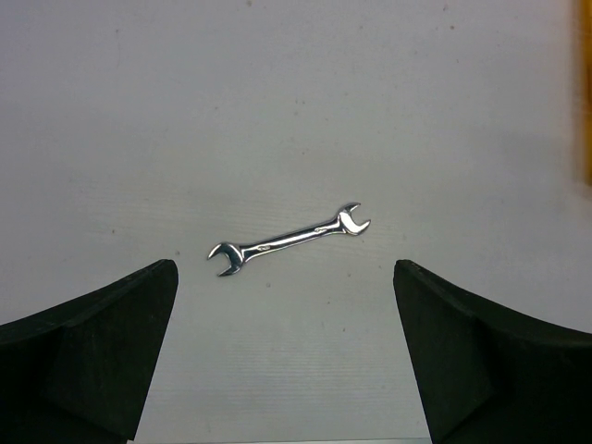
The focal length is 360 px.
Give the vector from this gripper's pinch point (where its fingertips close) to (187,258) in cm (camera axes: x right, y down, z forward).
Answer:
(-10.1, 1.4, 19.8)

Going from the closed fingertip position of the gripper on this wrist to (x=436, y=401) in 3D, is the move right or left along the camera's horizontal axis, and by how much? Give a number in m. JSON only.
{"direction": "right", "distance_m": 0.046}

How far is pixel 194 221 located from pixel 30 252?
0.144 meters

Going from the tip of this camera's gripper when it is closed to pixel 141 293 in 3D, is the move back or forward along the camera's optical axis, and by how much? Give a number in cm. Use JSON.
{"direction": "back", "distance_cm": 3.1}

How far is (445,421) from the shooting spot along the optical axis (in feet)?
0.325

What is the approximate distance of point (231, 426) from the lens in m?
0.333

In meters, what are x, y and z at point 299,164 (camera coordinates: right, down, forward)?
(0.001, -0.068, 0.391)

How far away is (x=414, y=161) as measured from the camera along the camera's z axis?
1.404ft

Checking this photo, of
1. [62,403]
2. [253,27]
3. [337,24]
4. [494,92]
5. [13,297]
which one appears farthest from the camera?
[494,92]

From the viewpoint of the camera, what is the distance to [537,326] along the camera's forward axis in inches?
3.11

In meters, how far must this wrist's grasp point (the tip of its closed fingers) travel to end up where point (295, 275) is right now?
0.224

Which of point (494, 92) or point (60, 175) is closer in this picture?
point (60, 175)

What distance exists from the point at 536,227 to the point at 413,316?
42.5cm

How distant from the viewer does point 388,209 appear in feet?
1.340

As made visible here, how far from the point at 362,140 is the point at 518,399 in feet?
1.229

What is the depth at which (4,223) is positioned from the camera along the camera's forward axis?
0.315m

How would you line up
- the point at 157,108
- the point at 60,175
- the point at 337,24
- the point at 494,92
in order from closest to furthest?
1. the point at 60,175
2. the point at 157,108
3. the point at 337,24
4. the point at 494,92

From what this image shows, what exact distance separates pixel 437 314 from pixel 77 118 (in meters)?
0.372

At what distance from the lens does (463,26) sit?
0.482 meters

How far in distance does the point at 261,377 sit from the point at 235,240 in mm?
135

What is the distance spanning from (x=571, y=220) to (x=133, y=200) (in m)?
0.535

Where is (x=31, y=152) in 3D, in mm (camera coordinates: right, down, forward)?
(-246, -69, 330)

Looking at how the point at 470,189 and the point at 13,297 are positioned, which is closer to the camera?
the point at 13,297

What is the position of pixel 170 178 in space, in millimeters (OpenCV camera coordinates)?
(-126, -48, 356)

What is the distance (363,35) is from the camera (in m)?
0.439

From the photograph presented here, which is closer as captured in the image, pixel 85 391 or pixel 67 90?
pixel 85 391

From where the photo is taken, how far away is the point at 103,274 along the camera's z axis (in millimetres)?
328
